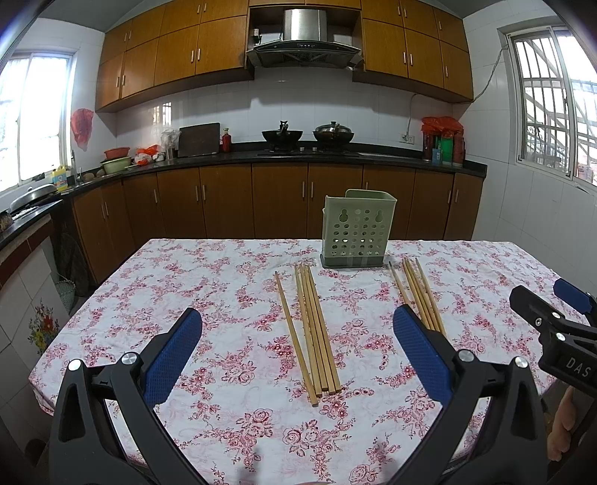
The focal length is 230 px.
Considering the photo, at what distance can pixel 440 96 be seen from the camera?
62.43 inches

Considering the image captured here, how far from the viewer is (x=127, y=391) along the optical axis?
47 millimetres

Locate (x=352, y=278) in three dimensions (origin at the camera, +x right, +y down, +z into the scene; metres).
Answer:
(0.102, 0.067, 0.421)

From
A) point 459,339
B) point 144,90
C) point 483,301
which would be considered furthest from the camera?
point 144,90

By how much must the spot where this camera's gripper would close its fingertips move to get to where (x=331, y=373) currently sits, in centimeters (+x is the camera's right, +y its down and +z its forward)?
(4.0, 11.6, 10.2)

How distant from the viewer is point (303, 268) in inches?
17.67

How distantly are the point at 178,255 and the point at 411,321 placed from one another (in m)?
0.512

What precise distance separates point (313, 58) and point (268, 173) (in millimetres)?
1079

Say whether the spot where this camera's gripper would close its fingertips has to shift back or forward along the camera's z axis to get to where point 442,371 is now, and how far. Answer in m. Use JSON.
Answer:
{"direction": "back", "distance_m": 0.069}

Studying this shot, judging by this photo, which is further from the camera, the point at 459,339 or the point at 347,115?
the point at 347,115

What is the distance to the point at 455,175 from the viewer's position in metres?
1.480

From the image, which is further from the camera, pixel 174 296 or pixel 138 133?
pixel 138 133

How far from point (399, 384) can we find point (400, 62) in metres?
2.064

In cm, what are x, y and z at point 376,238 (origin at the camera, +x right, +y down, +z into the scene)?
(15.3, -0.8, 43.0)

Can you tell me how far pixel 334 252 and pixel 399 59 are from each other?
1.862 metres

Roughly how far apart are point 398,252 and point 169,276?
510 millimetres

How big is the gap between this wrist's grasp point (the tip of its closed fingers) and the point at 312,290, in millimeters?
255

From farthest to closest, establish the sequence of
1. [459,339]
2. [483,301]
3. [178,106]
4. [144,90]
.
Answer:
[178,106], [144,90], [483,301], [459,339]

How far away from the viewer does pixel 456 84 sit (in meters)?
1.306

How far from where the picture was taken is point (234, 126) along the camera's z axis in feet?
6.081

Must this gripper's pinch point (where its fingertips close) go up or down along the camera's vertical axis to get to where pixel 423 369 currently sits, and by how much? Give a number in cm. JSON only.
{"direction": "down", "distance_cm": 1.8}

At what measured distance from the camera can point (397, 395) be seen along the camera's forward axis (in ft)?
0.648

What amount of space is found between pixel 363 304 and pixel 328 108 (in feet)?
6.413

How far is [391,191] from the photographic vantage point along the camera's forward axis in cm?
155.2

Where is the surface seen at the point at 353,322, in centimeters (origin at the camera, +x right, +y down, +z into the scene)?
(8.1, 11.6, 31.3)

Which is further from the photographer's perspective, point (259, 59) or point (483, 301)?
point (259, 59)

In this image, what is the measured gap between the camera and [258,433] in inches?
6.43
